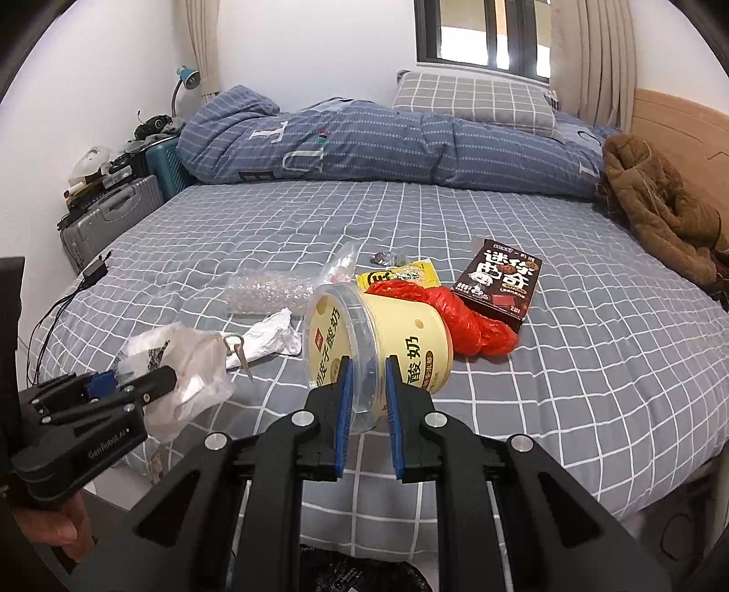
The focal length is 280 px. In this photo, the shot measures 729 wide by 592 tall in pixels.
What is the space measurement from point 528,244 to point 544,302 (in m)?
0.194

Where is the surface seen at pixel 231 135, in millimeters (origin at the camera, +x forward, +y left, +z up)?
(846, 533, 615)

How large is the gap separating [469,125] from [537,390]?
782mm

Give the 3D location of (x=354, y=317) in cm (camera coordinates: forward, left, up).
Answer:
(12.6, 0.8, -0.9)

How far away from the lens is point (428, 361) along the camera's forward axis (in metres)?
0.135

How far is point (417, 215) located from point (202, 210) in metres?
0.641

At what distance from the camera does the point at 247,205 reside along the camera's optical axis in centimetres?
72.2

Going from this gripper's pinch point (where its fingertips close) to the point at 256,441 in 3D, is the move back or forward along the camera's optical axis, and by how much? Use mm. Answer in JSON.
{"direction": "back", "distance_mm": 59}

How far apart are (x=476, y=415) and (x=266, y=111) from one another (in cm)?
126.5

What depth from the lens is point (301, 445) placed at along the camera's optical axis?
0.068 m

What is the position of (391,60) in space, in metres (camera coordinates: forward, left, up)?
(0.915, -0.091, 1.044)

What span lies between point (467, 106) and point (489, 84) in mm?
215

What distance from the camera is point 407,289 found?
28.4 centimetres

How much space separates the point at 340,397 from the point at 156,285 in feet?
1.660

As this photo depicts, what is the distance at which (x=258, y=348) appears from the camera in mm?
282

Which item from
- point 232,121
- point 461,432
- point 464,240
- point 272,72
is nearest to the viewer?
point 461,432

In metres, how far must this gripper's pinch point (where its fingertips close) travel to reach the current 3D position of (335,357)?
0.024

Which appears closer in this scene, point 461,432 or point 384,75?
point 461,432

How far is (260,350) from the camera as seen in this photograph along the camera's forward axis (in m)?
0.282

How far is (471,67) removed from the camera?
879mm

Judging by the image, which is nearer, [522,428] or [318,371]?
[318,371]

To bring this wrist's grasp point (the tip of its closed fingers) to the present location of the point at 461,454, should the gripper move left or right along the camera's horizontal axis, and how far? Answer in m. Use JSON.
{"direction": "right", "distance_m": 0.021}

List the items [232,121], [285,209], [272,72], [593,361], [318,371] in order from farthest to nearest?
[272,72]
[232,121]
[285,209]
[593,361]
[318,371]

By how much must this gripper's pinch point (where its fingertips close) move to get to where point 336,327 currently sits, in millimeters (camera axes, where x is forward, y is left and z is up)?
(12, 19, 21)

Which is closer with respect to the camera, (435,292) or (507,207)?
(435,292)

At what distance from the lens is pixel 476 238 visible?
502 millimetres

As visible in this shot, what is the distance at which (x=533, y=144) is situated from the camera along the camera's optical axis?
674 mm
